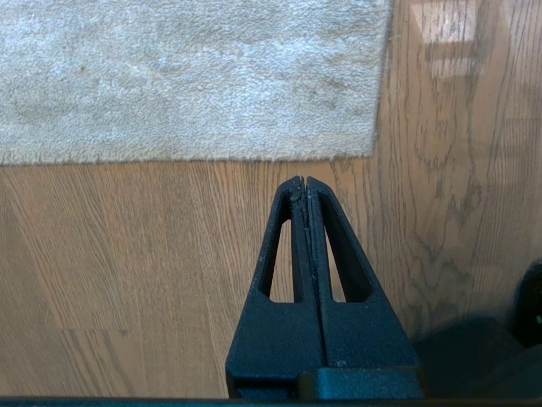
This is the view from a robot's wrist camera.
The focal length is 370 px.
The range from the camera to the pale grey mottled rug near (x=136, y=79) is 42.3 centimeters.
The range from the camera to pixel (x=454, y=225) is 48.3 centimeters.
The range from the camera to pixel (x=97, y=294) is 56.4 centimeters.
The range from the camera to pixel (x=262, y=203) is 48.7 centimeters.
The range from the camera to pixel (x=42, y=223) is 52.0 centimeters.
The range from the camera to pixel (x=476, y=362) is 44.2 centimeters.
